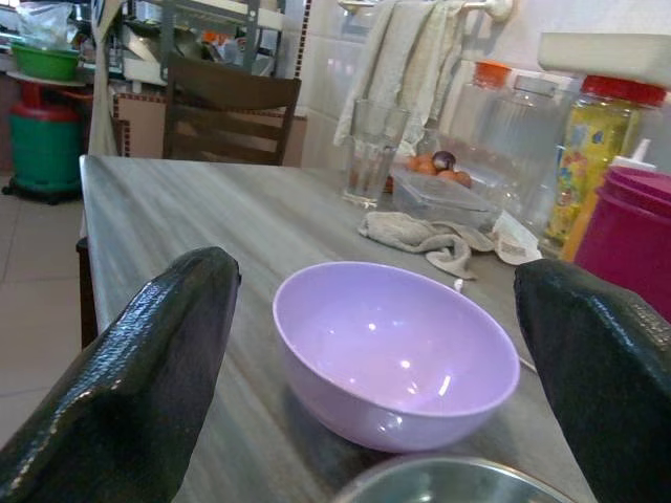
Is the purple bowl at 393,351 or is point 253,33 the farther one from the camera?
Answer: Farther: point 253,33
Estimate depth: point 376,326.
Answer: It's about 288 millimetres away.
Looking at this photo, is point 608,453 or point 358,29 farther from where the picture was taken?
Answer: Point 358,29 is more distant.
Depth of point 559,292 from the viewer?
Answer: That's 81 millimetres.
